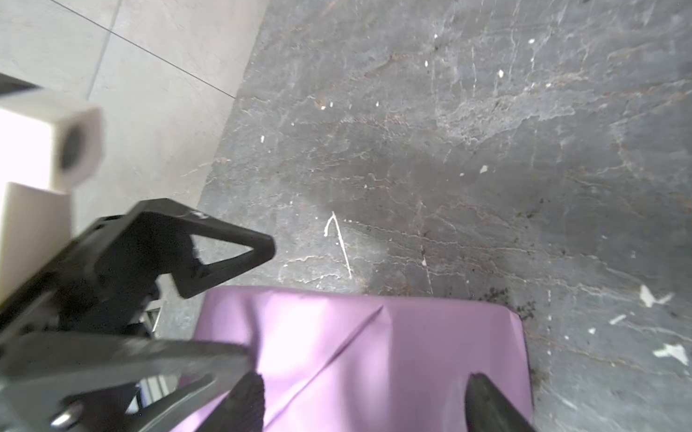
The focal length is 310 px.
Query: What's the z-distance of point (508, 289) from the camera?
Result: about 19.3 cm
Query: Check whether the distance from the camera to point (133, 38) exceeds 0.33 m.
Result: yep
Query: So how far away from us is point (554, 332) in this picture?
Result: about 17.2 cm
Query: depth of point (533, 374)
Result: about 17.6 cm
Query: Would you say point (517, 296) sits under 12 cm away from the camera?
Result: nope
